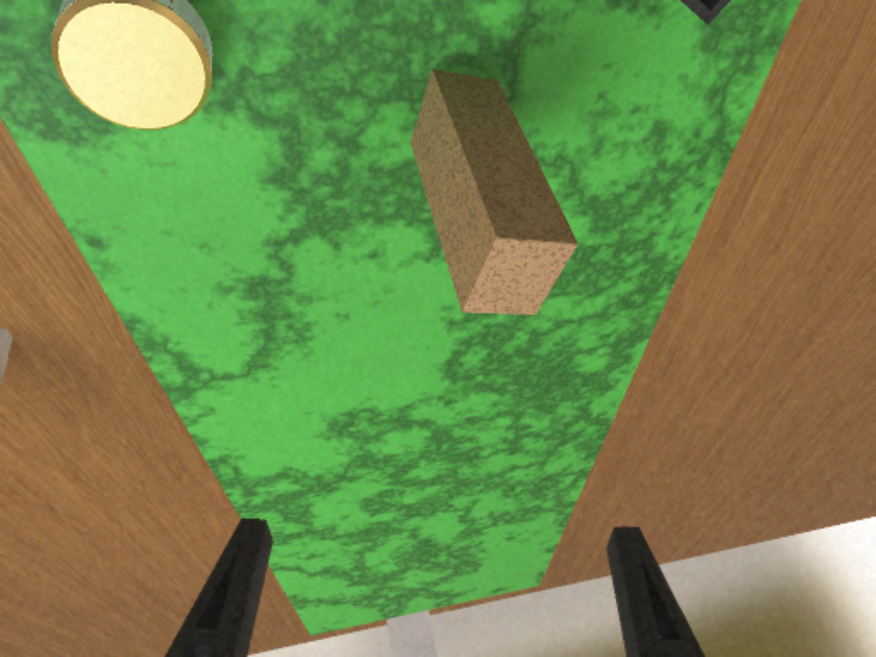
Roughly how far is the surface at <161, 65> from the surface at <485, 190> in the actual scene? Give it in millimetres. 203
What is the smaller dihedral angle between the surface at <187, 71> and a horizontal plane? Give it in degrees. 0
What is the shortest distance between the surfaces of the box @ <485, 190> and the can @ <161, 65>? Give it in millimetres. 145
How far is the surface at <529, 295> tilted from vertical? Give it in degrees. 90
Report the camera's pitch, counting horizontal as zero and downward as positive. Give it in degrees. 37
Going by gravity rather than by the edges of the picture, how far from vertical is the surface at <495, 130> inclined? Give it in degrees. 0
